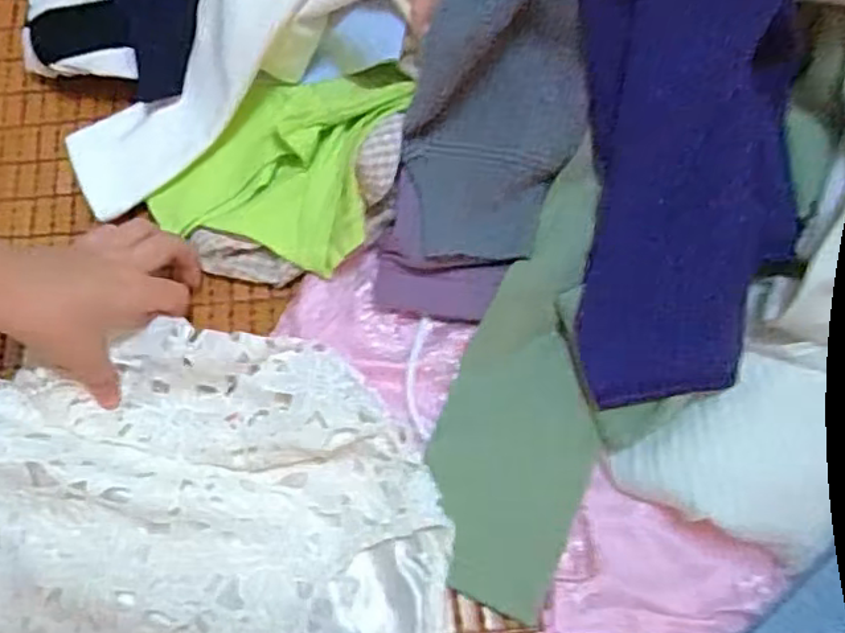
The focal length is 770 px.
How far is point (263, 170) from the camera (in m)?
0.491
